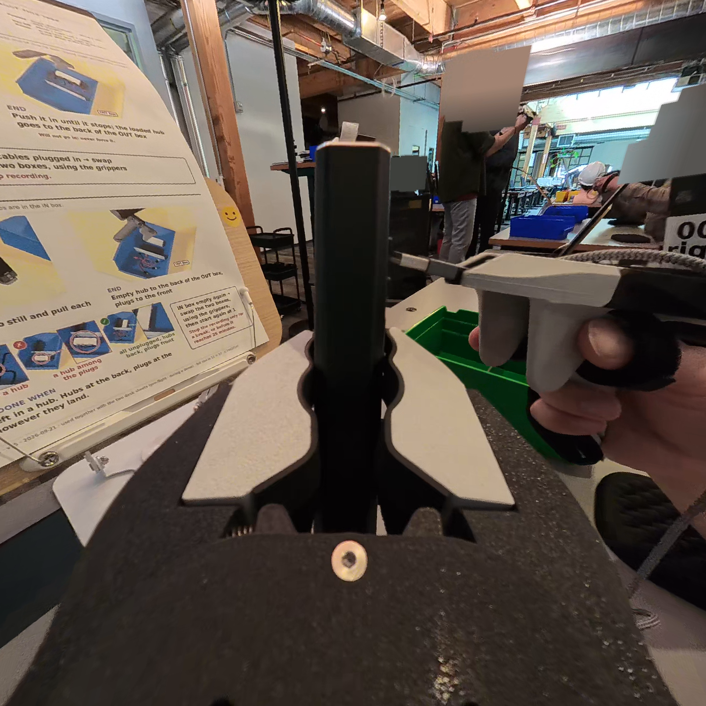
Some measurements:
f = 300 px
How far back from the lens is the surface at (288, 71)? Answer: That's 471.9 centimetres.
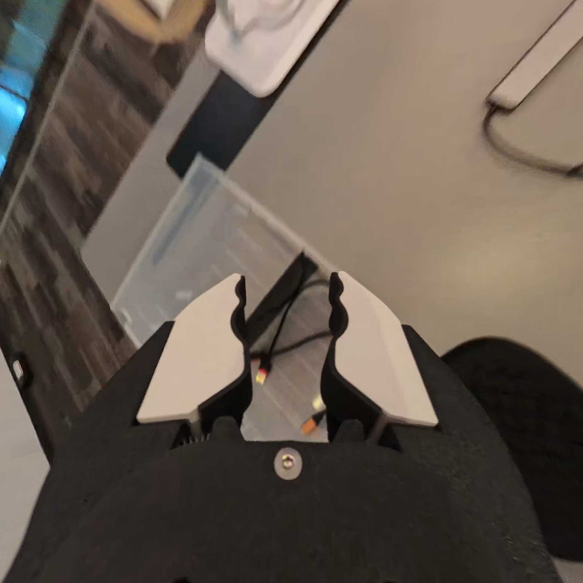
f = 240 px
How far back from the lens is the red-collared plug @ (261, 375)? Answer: That's 32.7 centimetres.
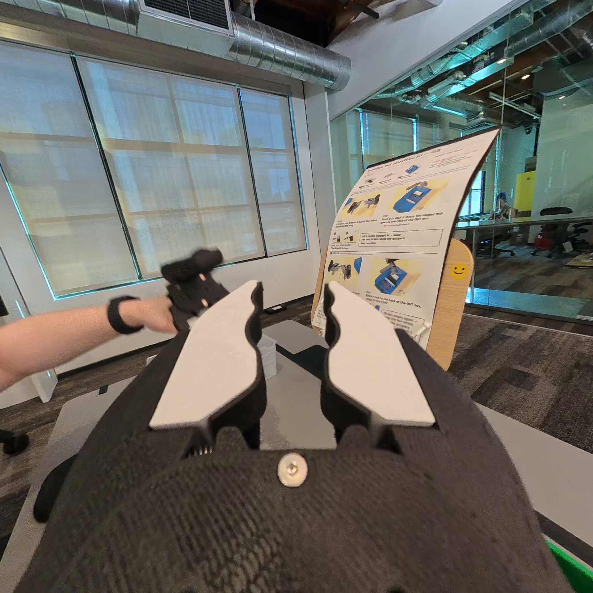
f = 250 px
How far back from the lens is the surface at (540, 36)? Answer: That's 274.3 centimetres.
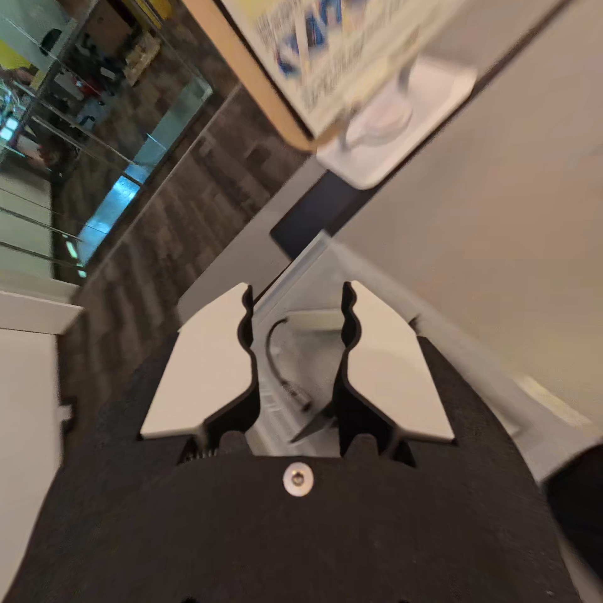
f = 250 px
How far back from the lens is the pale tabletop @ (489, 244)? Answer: That's 30.7 centimetres.
